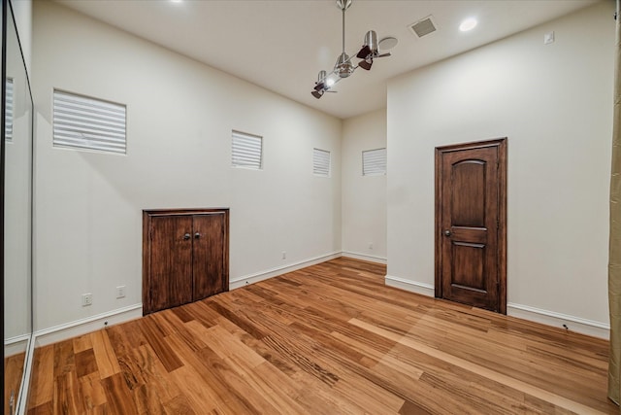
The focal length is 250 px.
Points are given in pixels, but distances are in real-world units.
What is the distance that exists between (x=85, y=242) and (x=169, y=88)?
6.67ft

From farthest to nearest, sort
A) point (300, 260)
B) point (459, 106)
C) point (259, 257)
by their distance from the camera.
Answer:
point (300, 260)
point (259, 257)
point (459, 106)

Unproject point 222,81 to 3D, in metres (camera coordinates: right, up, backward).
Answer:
(-1.31, 1.88, -3.67)

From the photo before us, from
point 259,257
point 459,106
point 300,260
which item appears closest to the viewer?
point 459,106

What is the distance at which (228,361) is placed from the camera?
2098 mm

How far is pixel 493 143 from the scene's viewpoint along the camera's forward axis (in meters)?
3.03

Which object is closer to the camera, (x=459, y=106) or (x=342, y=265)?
(x=459, y=106)

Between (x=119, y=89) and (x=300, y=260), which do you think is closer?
(x=119, y=89)

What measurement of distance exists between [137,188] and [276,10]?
2.46 metres

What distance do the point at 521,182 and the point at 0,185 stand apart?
4.22 metres

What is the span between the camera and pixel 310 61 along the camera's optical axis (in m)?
3.45

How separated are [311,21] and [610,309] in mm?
3502

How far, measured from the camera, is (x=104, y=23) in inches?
105

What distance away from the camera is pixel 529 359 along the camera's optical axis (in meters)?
2.12

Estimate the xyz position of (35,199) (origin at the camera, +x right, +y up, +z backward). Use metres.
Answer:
(-2.52, 0.07, -2.26)

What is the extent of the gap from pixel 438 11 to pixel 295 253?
158 inches

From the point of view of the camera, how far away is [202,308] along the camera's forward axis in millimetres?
3113

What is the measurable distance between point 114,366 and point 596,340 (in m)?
4.40

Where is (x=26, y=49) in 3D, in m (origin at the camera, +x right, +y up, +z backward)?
(-2.20, 1.23, -1.91)

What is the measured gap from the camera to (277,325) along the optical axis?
2705 mm

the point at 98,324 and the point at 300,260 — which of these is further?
the point at 300,260

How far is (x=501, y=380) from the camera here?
1.87 meters

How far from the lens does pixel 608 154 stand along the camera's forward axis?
2381mm
